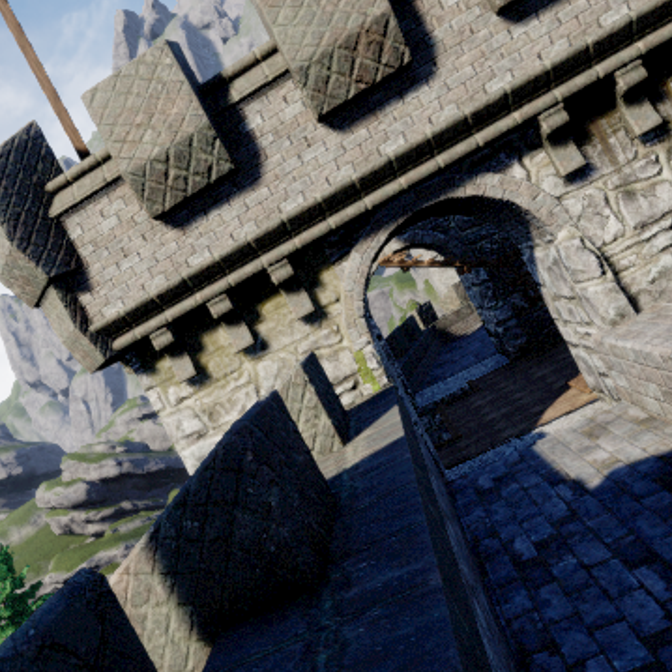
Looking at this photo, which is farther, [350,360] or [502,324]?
[502,324]

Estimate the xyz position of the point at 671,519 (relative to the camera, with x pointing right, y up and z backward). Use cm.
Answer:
(288, -161, -545)

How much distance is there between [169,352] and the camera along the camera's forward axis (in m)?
8.76

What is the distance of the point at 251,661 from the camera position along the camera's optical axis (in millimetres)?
2723

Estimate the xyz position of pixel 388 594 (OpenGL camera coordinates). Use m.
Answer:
(0.23, -1.20, -2.75)

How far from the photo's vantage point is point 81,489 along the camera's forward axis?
214ft

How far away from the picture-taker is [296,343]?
8.80 metres

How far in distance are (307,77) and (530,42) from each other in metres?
2.80

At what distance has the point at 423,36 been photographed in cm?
797

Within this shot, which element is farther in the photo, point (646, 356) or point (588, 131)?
point (588, 131)

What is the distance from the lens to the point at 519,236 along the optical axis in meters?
9.99

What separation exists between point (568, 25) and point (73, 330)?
7.60 metres

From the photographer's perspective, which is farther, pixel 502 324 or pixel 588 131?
pixel 502 324

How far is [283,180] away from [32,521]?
260 ft

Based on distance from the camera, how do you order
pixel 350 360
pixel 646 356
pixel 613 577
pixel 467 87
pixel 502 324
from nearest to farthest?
pixel 613 577 → pixel 646 356 → pixel 467 87 → pixel 350 360 → pixel 502 324

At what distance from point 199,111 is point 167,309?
107 inches

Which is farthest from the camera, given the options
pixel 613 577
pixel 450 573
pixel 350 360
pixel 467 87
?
pixel 350 360

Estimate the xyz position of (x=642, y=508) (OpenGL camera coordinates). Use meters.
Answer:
(2.82, -1.62, -5.82)

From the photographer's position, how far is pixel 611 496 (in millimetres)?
6295

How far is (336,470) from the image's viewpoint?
5.39m

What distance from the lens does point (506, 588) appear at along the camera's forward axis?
5.54 m

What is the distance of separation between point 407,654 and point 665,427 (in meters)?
6.09

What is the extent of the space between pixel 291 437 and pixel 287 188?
4.87 meters
